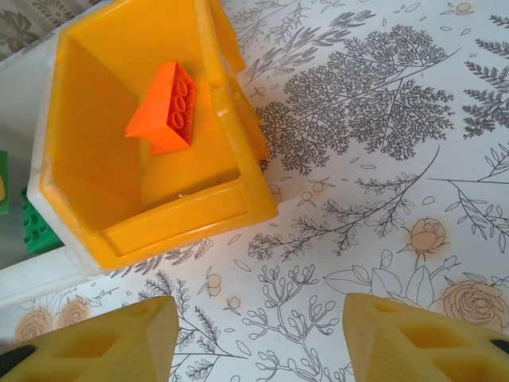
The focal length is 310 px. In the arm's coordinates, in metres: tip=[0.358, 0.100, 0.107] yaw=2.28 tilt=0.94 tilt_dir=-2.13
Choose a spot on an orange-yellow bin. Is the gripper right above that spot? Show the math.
Orange-yellow bin: at (167, 227)
Going straight down, the gripper lands at: (322, 320)
Error right in the image ≈ -0.076 m
Error up in the image ≈ 0.052 m
Image right, in the arm's axes = (cos(yaw), sin(yaw)) = (cos(2.28), sin(2.28)) = (-0.651, 0.759)
Image up, in the arm's axes = (-sin(yaw), cos(yaw)) = (-0.759, -0.651)
Move = error right * image right + error up * image up = -0.076 * (-0.651, 0.759) + 0.052 * (-0.759, -0.651) = (0.010, -0.092) m
Goal = tip + move = (0.358, 0.100) + (0.010, -0.092) = (0.368, 0.008) m
Length of the move = sqrt(0.010^2 + (-0.092)^2) = 0.093 m
Lined up (within 0.02 m)? 0.093 >= 0.02, so no
